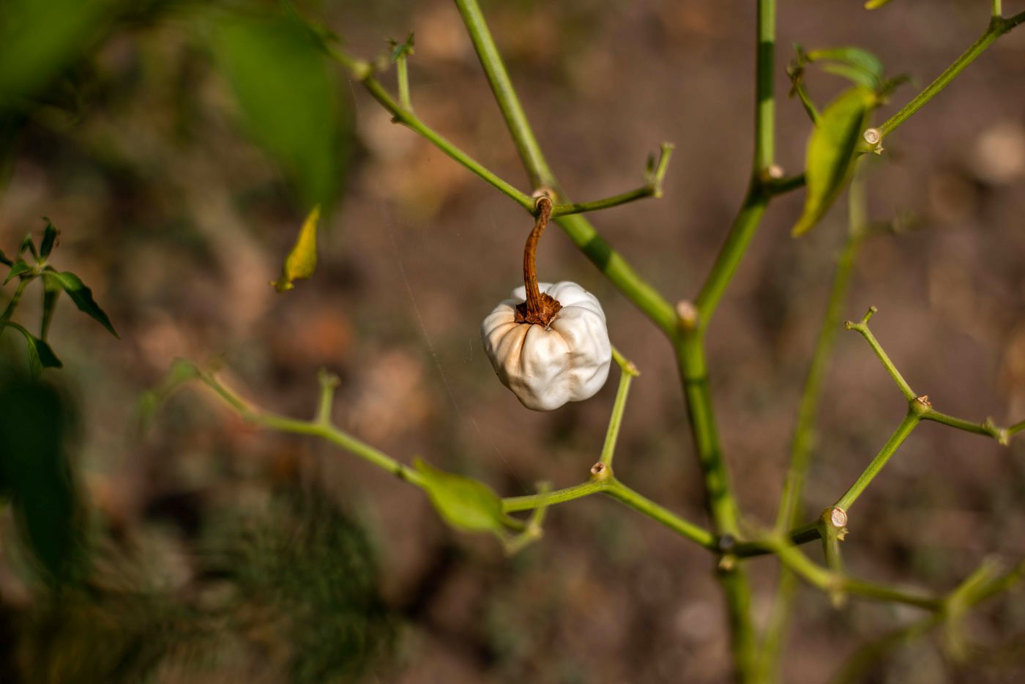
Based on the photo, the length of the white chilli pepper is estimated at 43 mm.
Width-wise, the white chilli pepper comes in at 25 mm.
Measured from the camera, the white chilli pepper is 245 mm away.
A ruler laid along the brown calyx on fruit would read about 27 mm.
